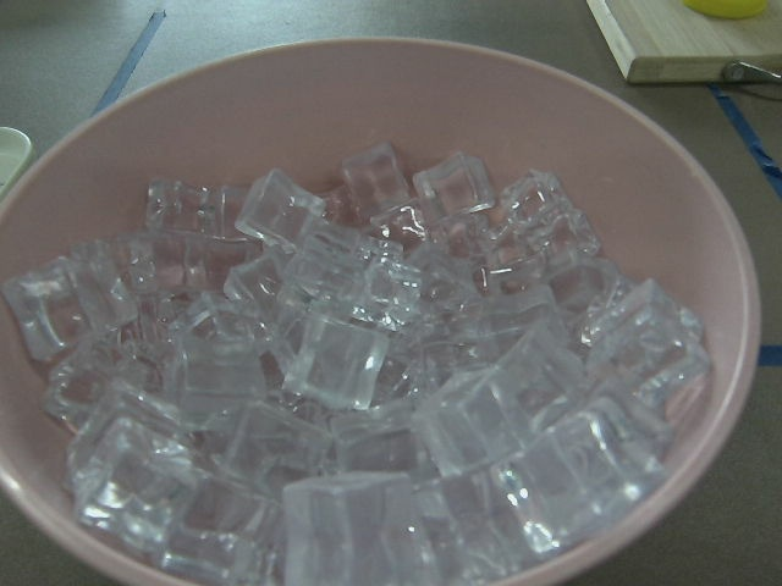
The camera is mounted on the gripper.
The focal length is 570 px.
**What is the camera-relative position of the ice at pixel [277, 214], in mm, with the axes x right, y down, z forward?**
(-42, -30, 209)

